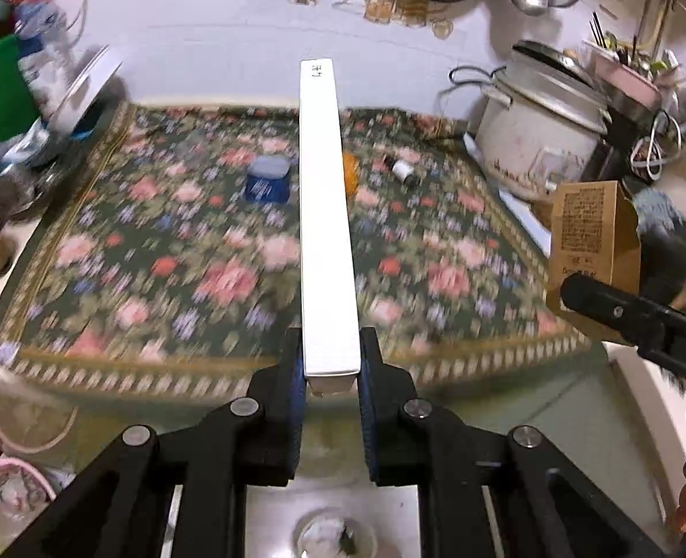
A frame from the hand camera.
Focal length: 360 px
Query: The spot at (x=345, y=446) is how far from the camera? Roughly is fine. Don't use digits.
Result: two hundred seventy-eight millimetres
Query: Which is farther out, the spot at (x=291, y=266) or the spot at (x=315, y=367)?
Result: the spot at (x=291, y=266)
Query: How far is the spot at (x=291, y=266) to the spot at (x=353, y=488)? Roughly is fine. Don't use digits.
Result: two hundred forty-one millimetres
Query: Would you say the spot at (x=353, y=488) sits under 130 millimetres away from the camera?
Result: no
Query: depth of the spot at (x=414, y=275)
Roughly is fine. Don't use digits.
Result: four hundred twenty-four millimetres
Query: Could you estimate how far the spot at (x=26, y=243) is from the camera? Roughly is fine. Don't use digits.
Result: three hundred twenty-three millimetres
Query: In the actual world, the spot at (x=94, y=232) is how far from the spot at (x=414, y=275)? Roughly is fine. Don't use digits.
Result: four hundred five millimetres
